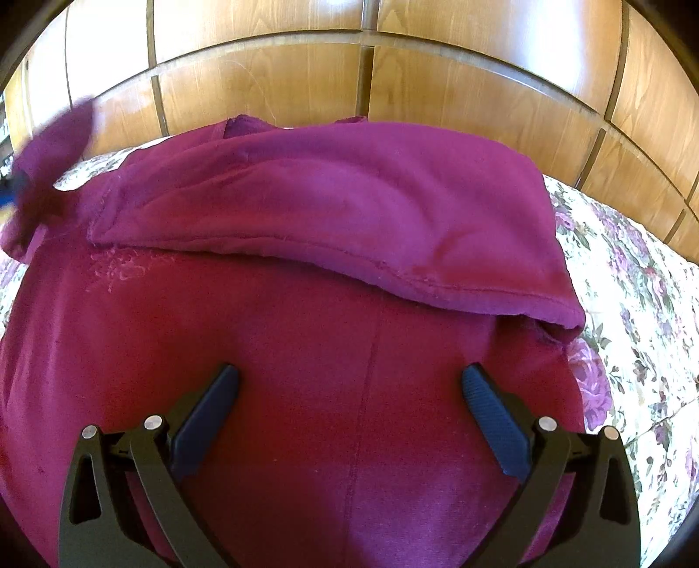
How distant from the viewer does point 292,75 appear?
29.4 centimetres

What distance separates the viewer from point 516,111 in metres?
0.269

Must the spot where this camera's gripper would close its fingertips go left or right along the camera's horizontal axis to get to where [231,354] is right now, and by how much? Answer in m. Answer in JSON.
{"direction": "left", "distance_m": 0.054}

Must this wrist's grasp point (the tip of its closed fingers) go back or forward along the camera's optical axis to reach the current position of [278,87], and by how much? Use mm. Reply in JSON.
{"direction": "forward", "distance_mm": 182}

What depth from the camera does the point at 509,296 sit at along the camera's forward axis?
105 millimetres

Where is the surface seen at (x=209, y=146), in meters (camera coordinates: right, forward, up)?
(-0.099, 0.148, 0.103)

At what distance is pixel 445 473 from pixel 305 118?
0.451 m

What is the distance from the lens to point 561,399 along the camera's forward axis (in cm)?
9.2

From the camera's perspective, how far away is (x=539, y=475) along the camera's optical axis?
0.041 meters

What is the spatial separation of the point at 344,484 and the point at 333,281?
0.300ft

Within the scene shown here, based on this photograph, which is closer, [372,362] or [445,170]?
[372,362]

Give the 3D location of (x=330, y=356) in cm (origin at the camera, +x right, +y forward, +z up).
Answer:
(-0.9, 11.0, -2.7)

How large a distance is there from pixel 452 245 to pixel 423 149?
6.6cm

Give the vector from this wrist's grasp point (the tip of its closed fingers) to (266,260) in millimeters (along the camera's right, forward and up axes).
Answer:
(-46, 7, 54)

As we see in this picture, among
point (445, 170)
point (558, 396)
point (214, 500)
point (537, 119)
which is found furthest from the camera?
point (537, 119)

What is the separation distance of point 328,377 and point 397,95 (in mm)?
380

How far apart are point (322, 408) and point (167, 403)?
7.1cm

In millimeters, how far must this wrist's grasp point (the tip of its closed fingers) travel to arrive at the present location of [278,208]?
89

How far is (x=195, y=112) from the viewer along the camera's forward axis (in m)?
0.343

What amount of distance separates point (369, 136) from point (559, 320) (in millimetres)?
146

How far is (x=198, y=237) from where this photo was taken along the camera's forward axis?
13.2 centimetres

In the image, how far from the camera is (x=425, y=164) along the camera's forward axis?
0.460ft

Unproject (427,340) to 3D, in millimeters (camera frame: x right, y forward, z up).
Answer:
(34, 115, -21)

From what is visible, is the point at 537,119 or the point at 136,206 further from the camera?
the point at 537,119

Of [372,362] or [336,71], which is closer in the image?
[372,362]

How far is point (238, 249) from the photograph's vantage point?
12.8 cm

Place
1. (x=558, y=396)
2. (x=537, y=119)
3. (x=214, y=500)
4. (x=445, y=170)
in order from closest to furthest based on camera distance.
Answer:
(x=214, y=500)
(x=558, y=396)
(x=445, y=170)
(x=537, y=119)
